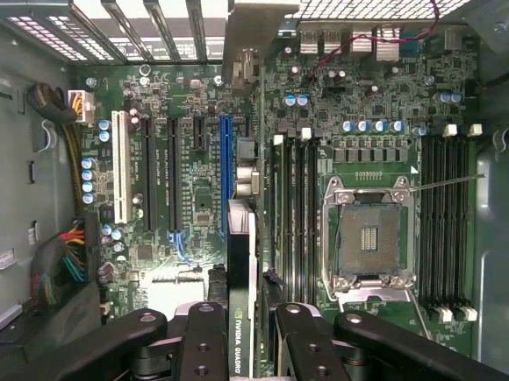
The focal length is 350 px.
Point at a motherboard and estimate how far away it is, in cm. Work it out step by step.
Location: (340, 139)
Endpoints: (84, 198), (473, 196)
Apparent span = sqrt((473 - 84)**2 + (198 - 196)**2) = 389 px
Real span ~ 31.4 cm
Depth = focal length * real span / apparent span = 350 * 31.4 / 389 = 28.3 cm
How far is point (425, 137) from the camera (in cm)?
27.8
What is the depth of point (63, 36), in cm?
20.7
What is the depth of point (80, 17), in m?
0.182
